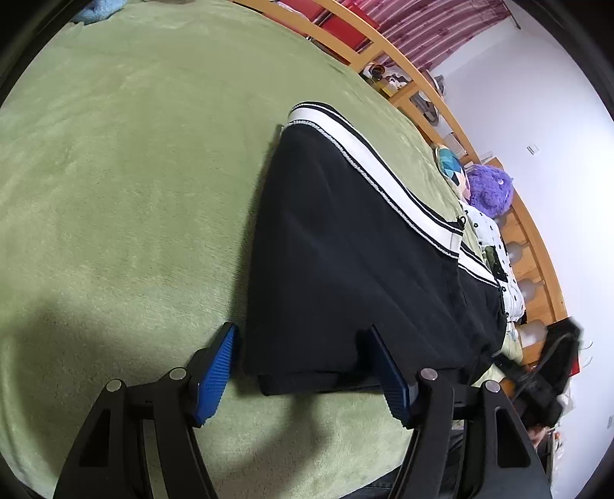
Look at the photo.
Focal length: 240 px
By what amount is the spot at pixel column 475, row 131 deeper than the spot at pixel column 327, row 121? (in inches) Format: JSON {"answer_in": 44.8}
Compute the depth of the spot at pixel column 269, row 311 in camera coordinates. (in inches) Format: JSON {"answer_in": 4.4}
Okay, the spot at pixel column 433, row 97 versus the spot at pixel column 436, row 403: which one's closer to the camera? Format: JSON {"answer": "spot at pixel column 436, row 403"}
10 inches: is the spot at pixel column 259, row 188 farther than that from the camera? Format: JSON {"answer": false}
Calculate the distance from the spot at pixel column 269, row 311 to the spot at pixel column 433, row 97. (in inches) Format: JSON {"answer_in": 52.2}
The spot at pixel column 259, row 188 and the spot at pixel column 198, row 165: distance? (in inches) Format: JSON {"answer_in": 1.9}
Tell me if the spot at pixel column 198, row 165 is beyond 10 inches from the camera. Format: JSON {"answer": false}
